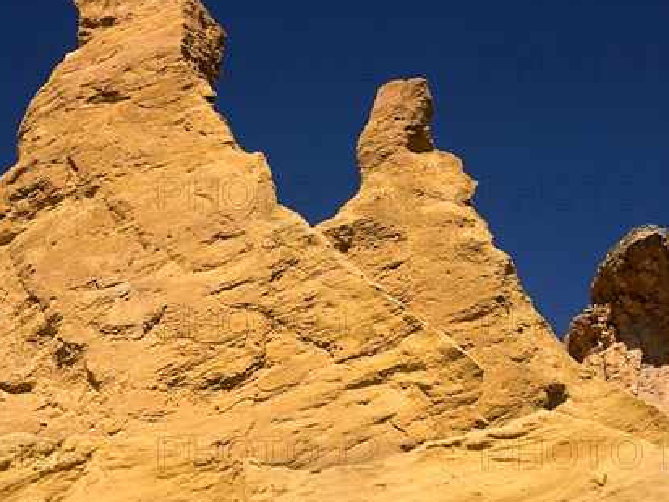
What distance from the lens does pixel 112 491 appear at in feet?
52.9

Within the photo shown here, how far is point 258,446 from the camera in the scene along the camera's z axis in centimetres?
1651

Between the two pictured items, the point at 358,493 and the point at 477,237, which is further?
the point at 477,237

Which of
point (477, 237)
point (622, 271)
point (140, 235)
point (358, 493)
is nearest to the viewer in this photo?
point (358, 493)

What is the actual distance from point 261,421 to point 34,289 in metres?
4.16

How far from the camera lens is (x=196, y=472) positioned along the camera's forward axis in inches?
632

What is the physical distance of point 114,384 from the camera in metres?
17.4

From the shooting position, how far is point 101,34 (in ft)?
72.3

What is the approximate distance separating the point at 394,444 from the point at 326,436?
0.78 metres

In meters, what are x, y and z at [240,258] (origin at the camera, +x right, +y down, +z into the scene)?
(-1.17, 0.09, 17.99)

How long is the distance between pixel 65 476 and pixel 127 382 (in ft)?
4.60

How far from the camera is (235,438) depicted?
1657 centimetres

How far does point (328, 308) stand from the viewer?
17351 millimetres

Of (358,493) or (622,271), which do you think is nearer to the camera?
(358,493)

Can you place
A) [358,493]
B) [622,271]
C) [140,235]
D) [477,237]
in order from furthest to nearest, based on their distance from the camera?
[622,271] → [477,237] → [140,235] → [358,493]

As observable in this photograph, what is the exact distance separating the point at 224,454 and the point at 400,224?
1124cm

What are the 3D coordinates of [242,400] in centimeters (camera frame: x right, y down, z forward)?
(-108, 176, 1696)

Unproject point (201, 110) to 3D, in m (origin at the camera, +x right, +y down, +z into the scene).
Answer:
(-1.83, -1.93, 19.87)

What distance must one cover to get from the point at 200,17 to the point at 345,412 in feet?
25.8

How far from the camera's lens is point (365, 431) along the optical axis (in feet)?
54.0

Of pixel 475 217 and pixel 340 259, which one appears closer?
pixel 340 259

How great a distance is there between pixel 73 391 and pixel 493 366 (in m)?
7.40

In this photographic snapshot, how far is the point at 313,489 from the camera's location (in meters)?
15.8
